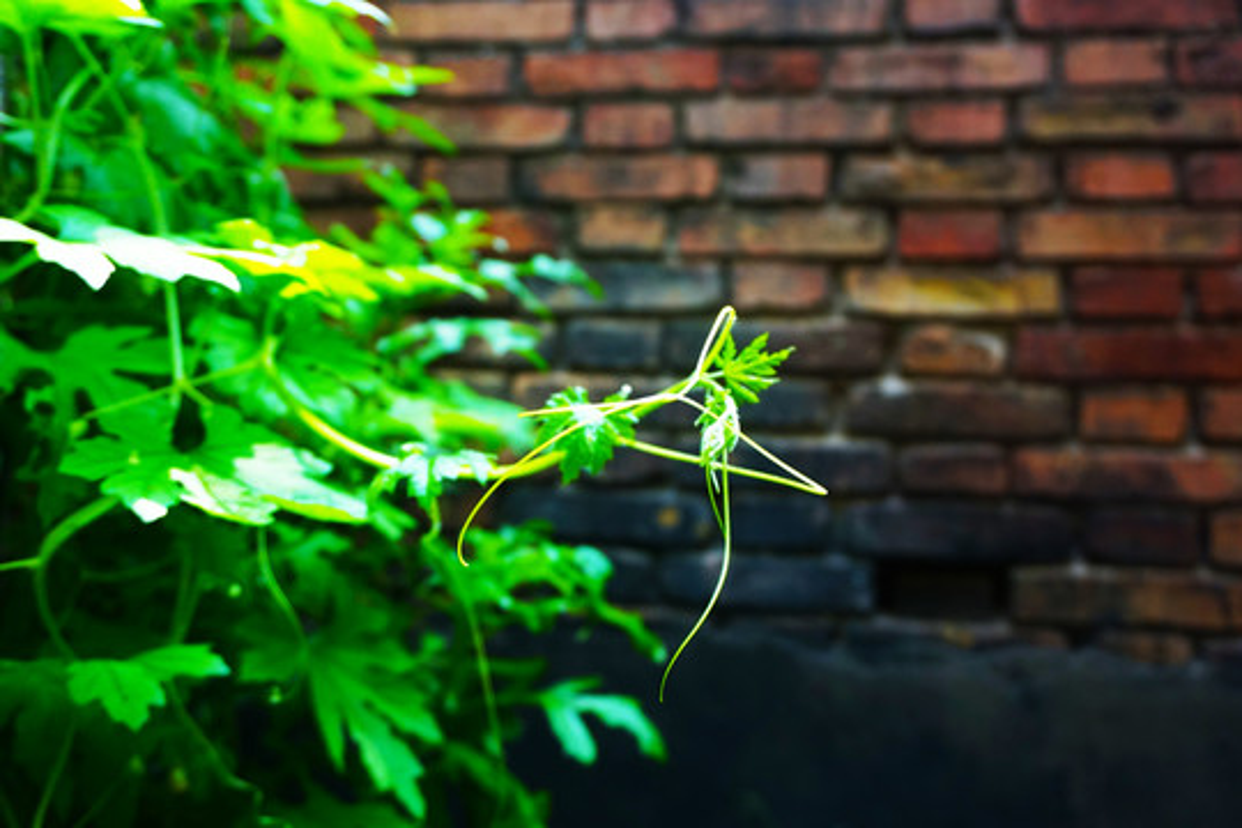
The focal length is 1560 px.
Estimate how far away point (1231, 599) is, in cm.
143.6
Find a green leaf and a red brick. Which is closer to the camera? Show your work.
Green leaf: pixel (139, 679), depth ≈ 89.1 cm
Red brick: pixel (957, 410), depth ≈ 147.3 cm
Depths: 89.1 < 147.3
Closer: green leaf
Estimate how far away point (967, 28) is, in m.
1.469
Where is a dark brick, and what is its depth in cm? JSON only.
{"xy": [792, 334], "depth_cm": 149.5}
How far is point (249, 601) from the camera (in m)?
1.015
